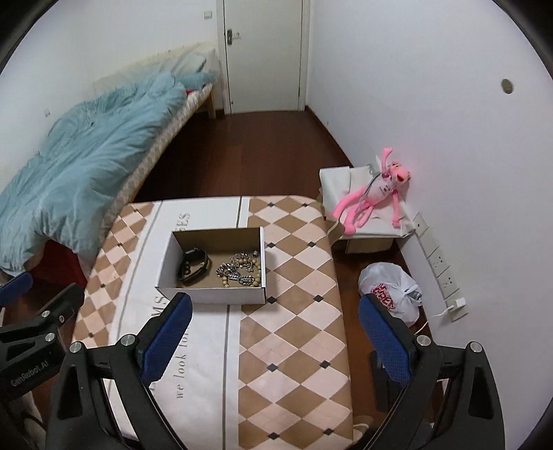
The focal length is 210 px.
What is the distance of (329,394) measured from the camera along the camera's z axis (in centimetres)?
26.1

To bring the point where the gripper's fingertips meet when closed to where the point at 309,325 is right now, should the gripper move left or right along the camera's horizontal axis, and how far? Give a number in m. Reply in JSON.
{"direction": "right", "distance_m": 0.057}

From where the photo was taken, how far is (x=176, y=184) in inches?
51.36

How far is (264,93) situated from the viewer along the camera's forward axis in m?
2.041

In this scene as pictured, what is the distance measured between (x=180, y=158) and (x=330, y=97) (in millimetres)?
1331

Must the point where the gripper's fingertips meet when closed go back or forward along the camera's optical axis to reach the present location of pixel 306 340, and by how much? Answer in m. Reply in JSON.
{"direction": "forward", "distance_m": 0.194}

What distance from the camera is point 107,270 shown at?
39.3 cm

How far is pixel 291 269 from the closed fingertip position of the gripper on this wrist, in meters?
0.286

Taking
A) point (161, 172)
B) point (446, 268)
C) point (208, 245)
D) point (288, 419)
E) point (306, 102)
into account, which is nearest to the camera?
point (288, 419)

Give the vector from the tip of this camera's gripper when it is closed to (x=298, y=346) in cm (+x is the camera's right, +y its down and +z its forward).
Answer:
(3.8, 14.6, 18.8)

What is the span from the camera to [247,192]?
1.244m

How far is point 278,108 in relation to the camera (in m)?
2.208

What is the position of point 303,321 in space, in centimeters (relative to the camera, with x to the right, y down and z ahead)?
(4.9, 14.8, 34.5)

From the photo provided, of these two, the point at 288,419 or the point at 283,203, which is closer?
the point at 288,419

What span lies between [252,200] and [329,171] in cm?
64.1

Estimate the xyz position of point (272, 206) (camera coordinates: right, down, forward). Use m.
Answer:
(-0.007, -0.072, 0.523)

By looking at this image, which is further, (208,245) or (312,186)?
(312,186)

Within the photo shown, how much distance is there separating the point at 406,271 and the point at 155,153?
4.120ft

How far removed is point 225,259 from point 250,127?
1.832 meters

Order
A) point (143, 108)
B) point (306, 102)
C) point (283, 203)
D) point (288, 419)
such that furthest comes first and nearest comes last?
point (306, 102) > point (143, 108) > point (283, 203) > point (288, 419)

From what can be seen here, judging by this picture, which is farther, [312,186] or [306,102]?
[306,102]

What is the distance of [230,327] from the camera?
0.337 m

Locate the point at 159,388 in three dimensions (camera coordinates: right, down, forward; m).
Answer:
(-0.196, 0.259, 0.253)

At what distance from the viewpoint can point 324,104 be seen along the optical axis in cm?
165.7

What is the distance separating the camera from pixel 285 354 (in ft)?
1.011

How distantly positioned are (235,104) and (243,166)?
1.272m

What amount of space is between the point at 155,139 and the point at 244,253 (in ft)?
2.581
